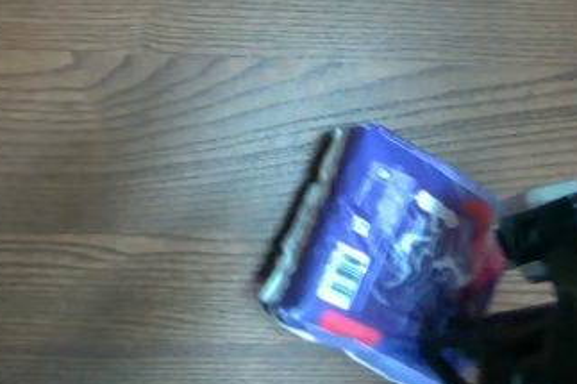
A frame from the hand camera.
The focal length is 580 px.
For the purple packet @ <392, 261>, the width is 12.9 centimetres.
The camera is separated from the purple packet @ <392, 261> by 33.7 centimetres.
